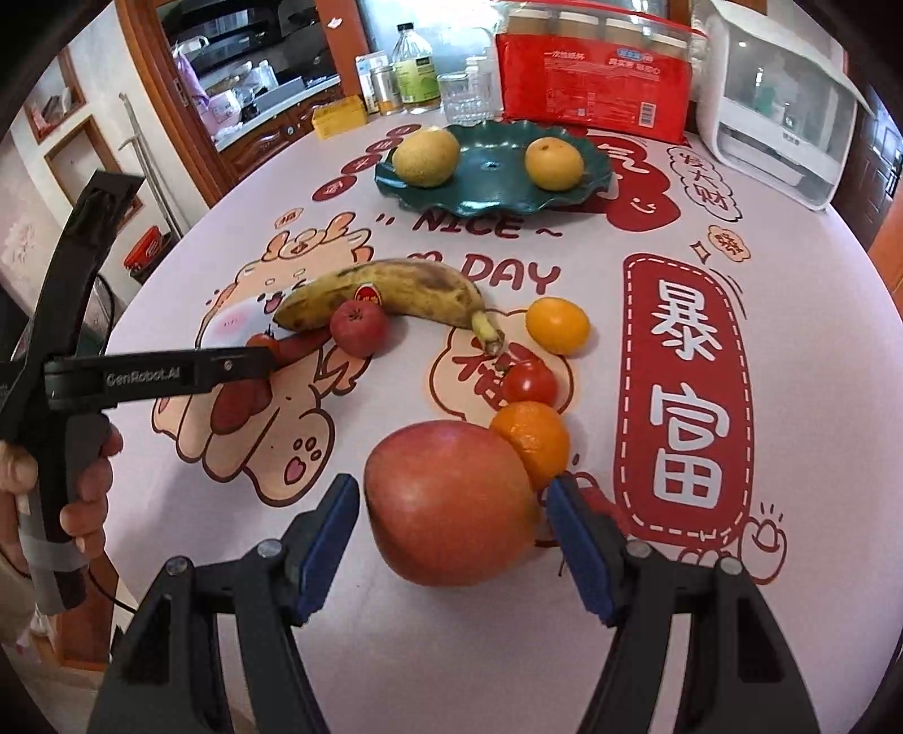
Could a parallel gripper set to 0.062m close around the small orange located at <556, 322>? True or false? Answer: true
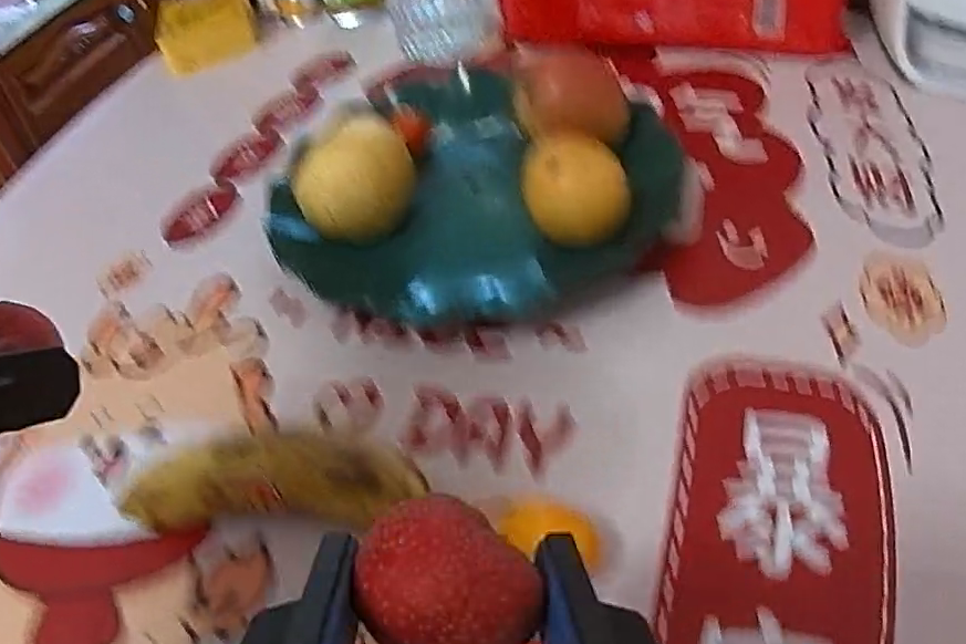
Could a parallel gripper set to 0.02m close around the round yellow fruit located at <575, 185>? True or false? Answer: false
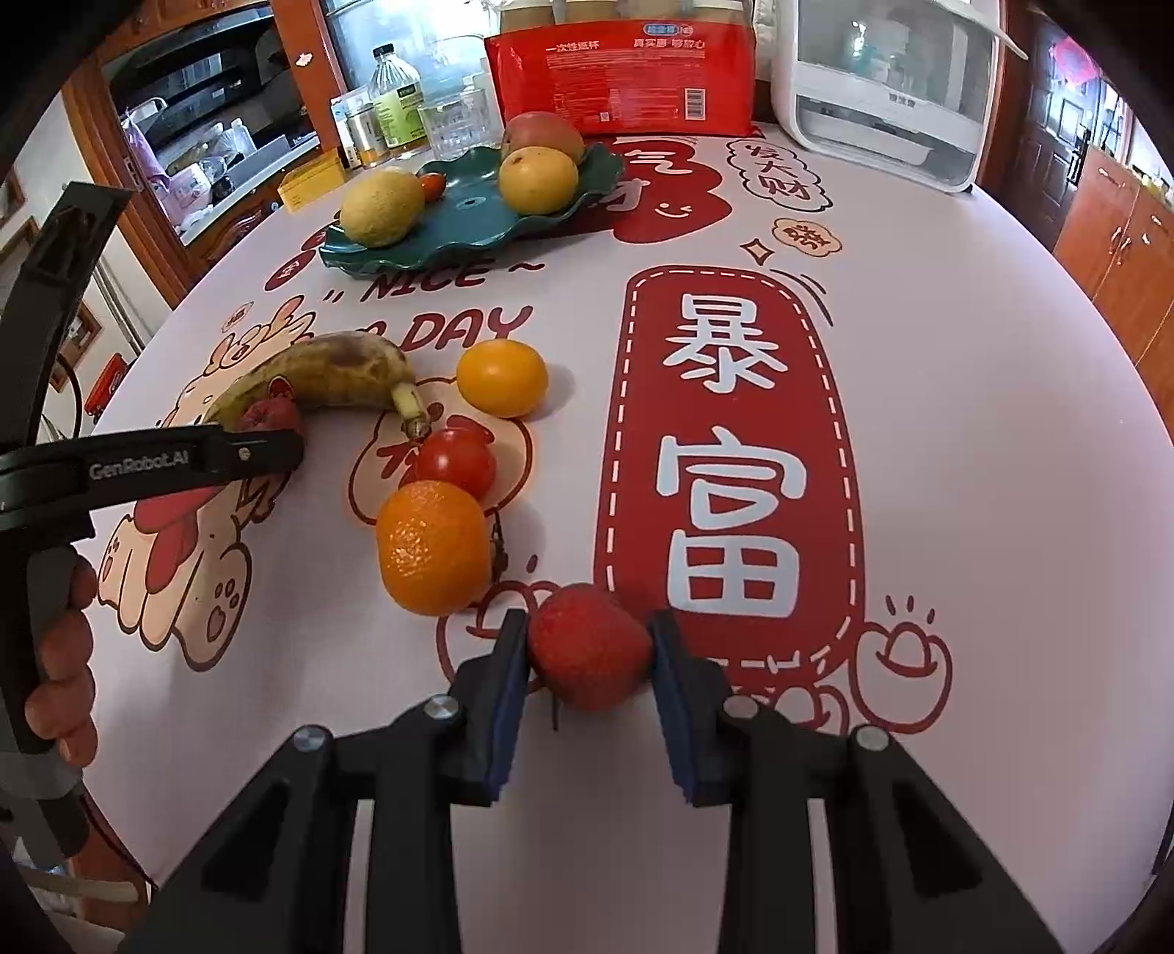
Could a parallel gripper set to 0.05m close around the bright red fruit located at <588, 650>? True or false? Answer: true
